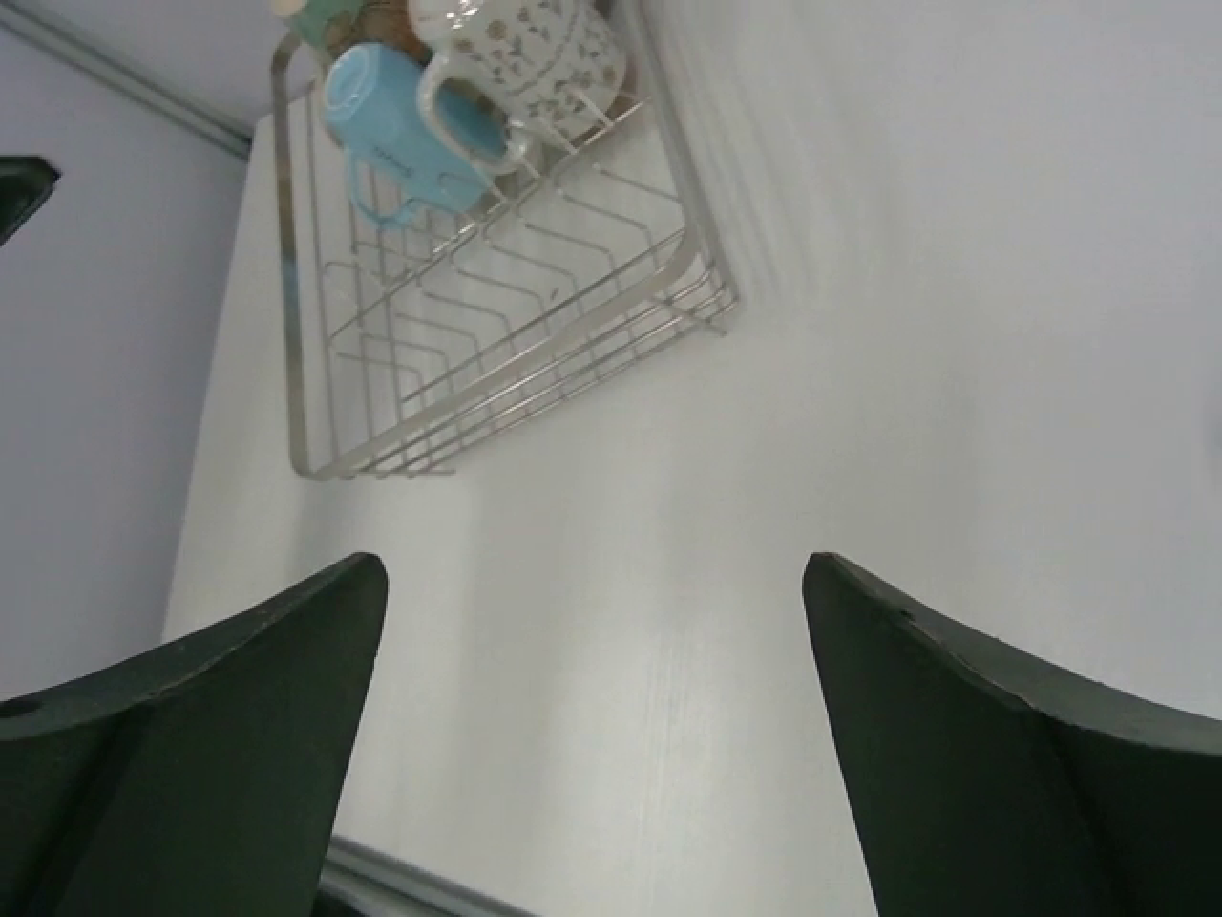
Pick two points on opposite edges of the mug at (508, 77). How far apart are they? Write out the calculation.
True span ≈ 13.1 cm
Edges: (422, 77), (623, 77)
Span in pixels = 623 - 422 = 201 px
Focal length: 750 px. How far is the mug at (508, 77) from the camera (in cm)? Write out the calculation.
Distance = focal length * true span / span in pixels = 750 * 13.1 / 201 = 48.9 cm
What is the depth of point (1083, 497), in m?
0.330
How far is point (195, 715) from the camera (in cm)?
8.0
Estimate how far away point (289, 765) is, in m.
0.103
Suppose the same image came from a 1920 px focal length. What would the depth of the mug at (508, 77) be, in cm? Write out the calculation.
Distance = focal length * true span / span in pixels = 1920 * 13.1 / 201 = 125.1 cm
